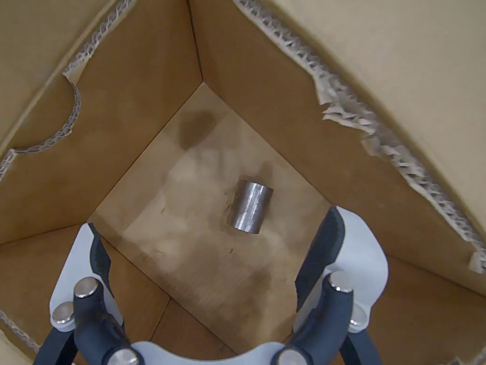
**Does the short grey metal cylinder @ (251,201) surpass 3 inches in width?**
No.

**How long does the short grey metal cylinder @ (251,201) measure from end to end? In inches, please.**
Roughly 2.1 inches at its longest.

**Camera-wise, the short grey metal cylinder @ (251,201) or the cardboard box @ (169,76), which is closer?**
It's the cardboard box.

